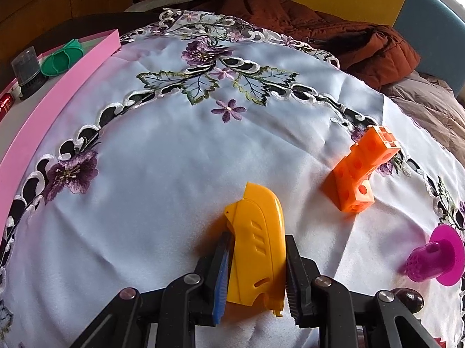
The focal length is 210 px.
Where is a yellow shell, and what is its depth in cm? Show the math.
Position in the image: (257, 250)
Endpoints: (233, 250), (285, 248)
Apparent size = √((285 - 233)² + (250 - 248)²) = 52 px
True size ≈ 2.6 cm
Distance from the camera = focal length × true size / apparent size = 210 × 2.6 / 52 = 10.5 cm
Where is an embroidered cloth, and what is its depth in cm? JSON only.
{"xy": [153, 167], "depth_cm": 13.1}
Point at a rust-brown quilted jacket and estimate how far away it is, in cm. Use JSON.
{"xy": [344, 36], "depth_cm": 42.1}
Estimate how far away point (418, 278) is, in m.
0.12
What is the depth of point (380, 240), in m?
0.14
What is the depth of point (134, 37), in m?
0.23
